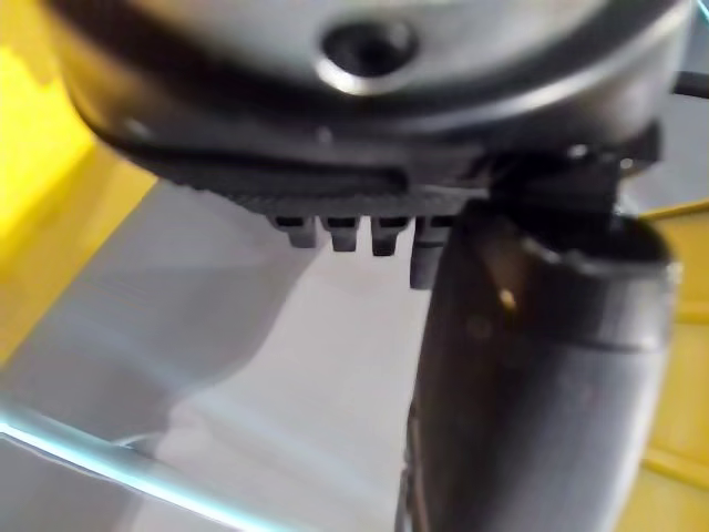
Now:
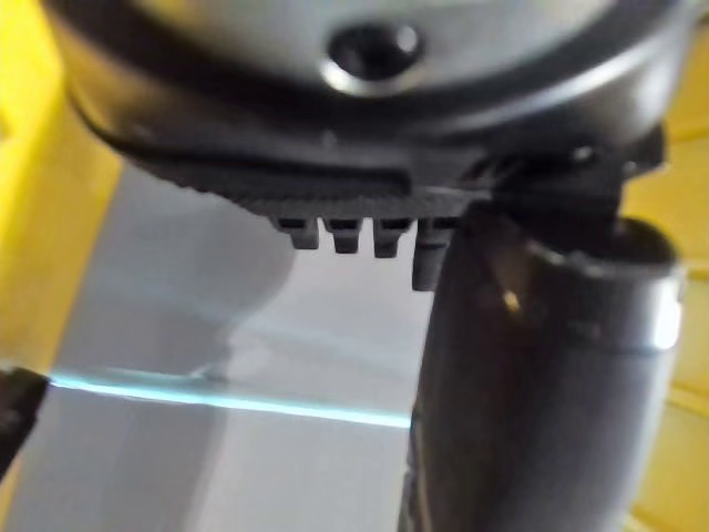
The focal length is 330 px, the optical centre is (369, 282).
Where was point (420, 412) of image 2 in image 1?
on the gripper
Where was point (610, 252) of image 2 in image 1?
on the gripper
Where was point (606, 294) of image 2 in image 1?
on the gripper
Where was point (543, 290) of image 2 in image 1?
on the gripper
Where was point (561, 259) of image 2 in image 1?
on the gripper
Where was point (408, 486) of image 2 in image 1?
on the gripper
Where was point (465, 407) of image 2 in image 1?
on the gripper
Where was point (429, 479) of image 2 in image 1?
on the gripper
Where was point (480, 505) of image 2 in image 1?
on the gripper
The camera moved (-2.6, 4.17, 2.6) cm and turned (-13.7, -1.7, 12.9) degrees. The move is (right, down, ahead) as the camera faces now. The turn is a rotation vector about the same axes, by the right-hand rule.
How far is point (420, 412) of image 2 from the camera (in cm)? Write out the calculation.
Match in image 1: it moves with the camera, so can't triangulate
Depth by eye ≈ 7.1 cm
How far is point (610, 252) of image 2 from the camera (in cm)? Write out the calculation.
Match in image 1: it moves with the camera, so can't triangulate
Depth by eye ≈ 4.6 cm
